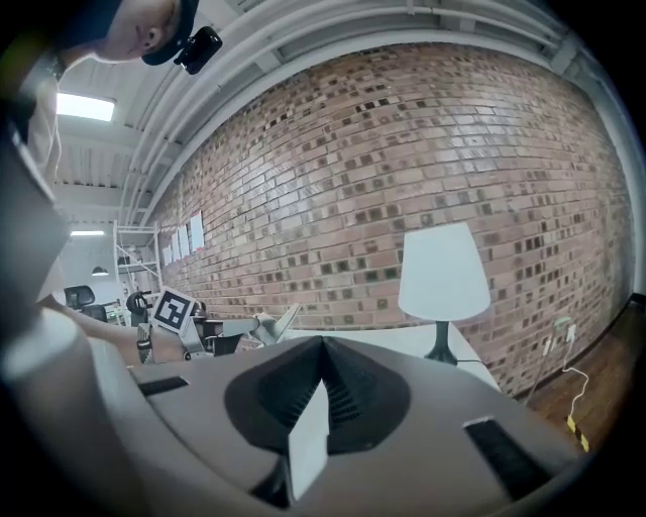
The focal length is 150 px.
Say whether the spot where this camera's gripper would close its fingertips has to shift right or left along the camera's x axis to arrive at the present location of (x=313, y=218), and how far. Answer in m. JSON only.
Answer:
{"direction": "left", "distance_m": 0.038}

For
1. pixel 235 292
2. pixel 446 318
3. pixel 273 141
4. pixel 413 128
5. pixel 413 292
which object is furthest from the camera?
pixel 235 292

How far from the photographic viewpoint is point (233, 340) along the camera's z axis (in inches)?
9.02

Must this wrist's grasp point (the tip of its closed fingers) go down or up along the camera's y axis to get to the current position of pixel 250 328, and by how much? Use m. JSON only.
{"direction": "down", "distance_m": 0.083}

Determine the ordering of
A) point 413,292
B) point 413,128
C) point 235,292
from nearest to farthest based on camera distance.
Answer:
point 413,292 → point 413,128 → point 235,292

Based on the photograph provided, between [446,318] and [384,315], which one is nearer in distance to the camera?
[446,318]

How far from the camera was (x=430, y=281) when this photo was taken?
24.8 centimetres

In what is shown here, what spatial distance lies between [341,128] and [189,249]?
4.688ft

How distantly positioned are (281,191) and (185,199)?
45.57 inches

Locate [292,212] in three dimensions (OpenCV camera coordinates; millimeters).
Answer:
(-146, -200, 689)

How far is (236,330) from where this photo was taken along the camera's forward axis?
0.232 metres

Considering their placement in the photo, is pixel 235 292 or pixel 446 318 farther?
pixel 235 292

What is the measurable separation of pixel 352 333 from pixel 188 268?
143.1cm

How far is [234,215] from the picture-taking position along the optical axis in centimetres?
82.4

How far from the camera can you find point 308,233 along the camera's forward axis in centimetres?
66.8

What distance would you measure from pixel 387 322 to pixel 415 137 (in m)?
0.774

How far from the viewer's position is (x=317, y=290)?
669 millimetres

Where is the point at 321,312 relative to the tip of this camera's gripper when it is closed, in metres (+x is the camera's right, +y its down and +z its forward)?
(-0.003, 0.207, 0.563)

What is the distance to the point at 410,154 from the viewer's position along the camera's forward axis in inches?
19.52

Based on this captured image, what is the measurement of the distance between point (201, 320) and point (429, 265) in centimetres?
41.8

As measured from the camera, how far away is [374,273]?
58.0 cm

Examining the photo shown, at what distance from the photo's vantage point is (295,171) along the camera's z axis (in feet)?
2.202

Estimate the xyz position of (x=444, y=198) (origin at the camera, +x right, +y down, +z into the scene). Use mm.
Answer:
(456, -215, 466)

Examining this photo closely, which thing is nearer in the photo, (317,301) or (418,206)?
(418,206)

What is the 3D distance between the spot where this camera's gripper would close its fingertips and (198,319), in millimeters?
228

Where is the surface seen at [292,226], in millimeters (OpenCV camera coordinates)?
(-146, -134, 694)

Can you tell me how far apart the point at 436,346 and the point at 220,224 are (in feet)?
3.953
